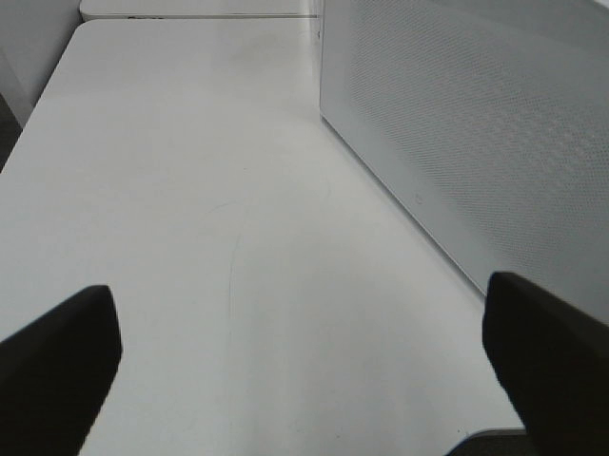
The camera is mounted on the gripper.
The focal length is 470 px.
Determine whether the surface at 127,351 is positioned farther from the camera than the surface at 524,14. Return a boolean.
Answer:
true
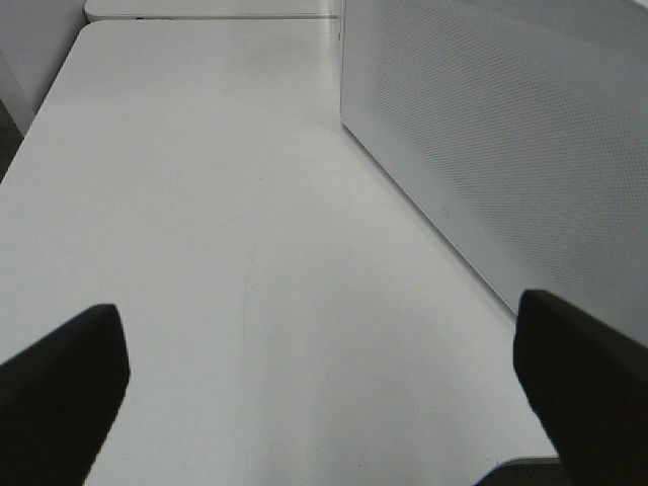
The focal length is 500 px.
Determine whether the surface at 290,85 is positioned farther from the camera than the surface at 243,377. Return a boolean.
Answer:
true
